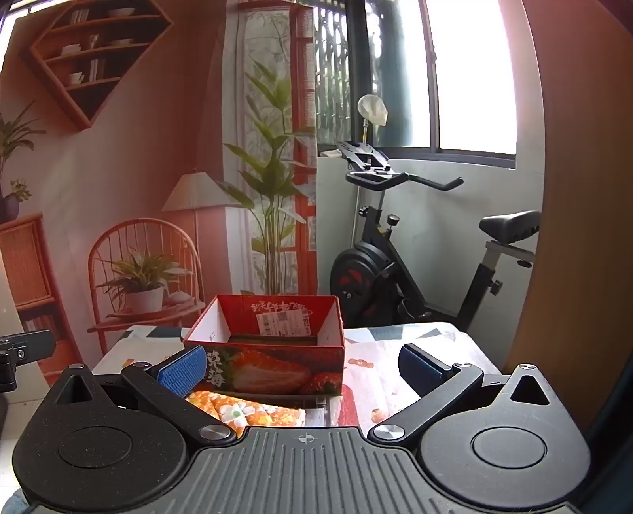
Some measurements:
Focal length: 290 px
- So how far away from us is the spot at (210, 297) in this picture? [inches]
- That's 42.8 inches.
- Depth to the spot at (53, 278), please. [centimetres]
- It's 72.8 centimetres away.
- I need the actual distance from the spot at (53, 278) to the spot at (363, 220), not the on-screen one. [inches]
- Roughly 60.9 inches in a straight line.
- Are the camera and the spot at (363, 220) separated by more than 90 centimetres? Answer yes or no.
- Yes.
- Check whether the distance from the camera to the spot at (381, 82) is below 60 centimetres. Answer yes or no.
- No.
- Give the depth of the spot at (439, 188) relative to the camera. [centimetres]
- About 117.8 centimetres.
